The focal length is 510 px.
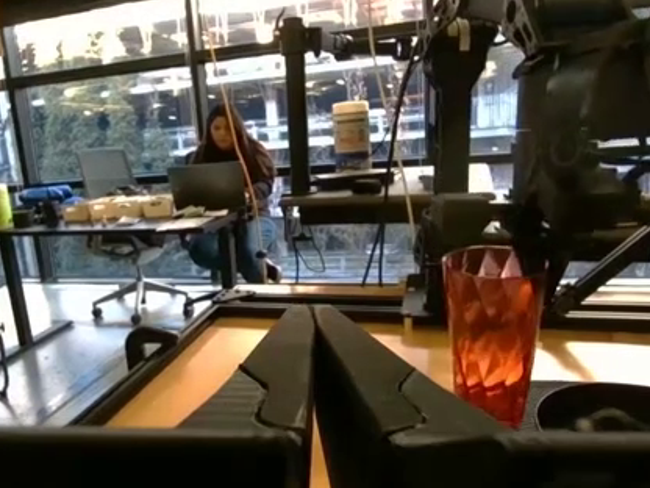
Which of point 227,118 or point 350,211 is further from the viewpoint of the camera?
point 227,118

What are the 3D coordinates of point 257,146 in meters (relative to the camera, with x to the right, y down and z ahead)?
(-0.365, -0.515, 2.647)

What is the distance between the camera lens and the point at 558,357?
676mm

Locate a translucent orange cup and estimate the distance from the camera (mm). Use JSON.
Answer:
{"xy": [491, 332], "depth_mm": 465}

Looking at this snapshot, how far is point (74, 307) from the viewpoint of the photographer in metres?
3.109

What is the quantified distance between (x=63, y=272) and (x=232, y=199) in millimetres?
1966

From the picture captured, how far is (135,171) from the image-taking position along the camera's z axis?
3434 mm

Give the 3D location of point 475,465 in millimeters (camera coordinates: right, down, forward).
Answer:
(11, 17, 41)

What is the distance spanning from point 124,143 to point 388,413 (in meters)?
3.710

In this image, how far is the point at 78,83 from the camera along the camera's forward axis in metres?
3.347

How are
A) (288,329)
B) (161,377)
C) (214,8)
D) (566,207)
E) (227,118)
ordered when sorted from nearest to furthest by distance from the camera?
(288,329) → (566,207) → (161,377) → (227,118) → (214,8)

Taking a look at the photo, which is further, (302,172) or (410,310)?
(302,172)

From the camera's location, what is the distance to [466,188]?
2.338 feet

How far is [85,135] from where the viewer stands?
11.229ft

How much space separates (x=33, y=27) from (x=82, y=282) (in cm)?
183.5

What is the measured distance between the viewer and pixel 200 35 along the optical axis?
3184 millimetres

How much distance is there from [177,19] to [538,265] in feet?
10.850

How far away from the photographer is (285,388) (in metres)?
0.068
